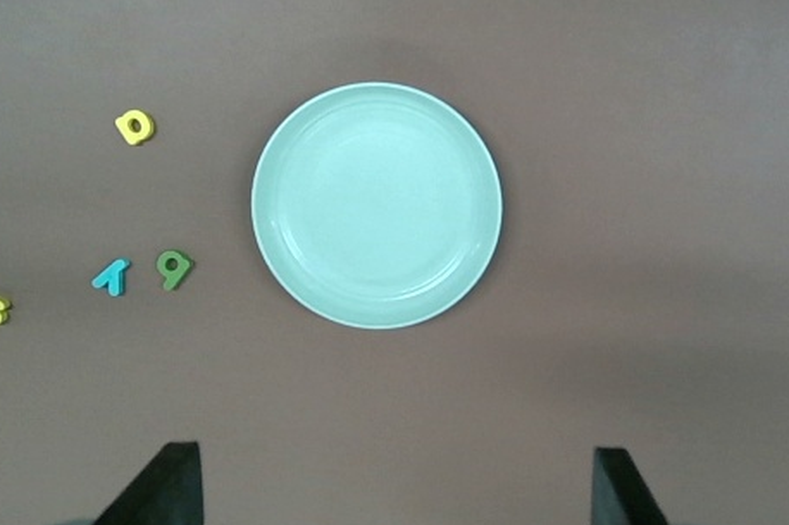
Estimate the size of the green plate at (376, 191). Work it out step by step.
Real span ≈ 19.9 cm
Edges: (252, 205), (502, 205)
Apparent span = 502 − 252 = 250 px
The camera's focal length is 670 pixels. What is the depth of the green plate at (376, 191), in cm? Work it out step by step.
Depth = focal length × real span ÷ apparent span = 670 × 19.9 ÷ 250 = 53.3 cm
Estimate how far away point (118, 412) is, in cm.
58.7
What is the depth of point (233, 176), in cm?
55.0
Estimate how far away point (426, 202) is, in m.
0.55
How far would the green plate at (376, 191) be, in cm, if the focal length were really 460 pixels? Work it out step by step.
Depth = focal length × real span ÷ apparent span = 460 × 19.9 ÷ 250 = 36.6 cm
